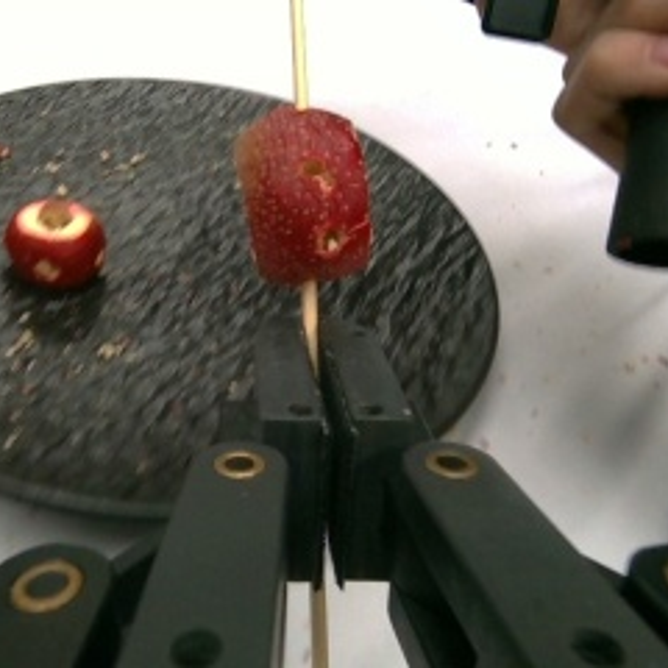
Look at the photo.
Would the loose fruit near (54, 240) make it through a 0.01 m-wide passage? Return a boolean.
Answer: false
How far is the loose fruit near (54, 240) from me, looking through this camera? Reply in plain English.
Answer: Close to 0.176 m.
